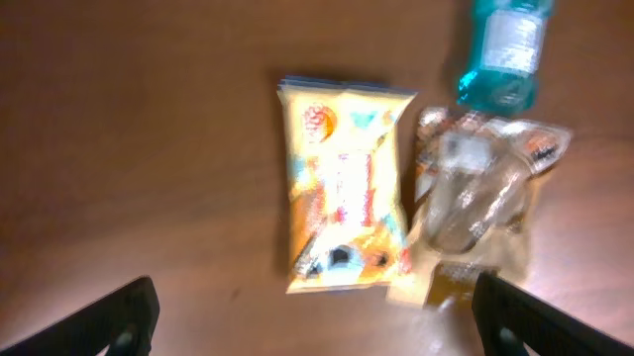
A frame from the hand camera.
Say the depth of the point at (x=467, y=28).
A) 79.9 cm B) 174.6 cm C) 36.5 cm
C
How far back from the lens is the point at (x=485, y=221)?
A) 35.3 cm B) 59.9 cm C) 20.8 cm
A
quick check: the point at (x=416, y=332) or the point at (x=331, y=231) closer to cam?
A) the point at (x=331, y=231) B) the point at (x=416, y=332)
A
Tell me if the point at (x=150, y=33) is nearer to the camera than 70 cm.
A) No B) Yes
B
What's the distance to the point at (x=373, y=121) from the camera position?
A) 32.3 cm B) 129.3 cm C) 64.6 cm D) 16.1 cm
A
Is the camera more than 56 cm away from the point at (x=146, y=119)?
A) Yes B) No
B
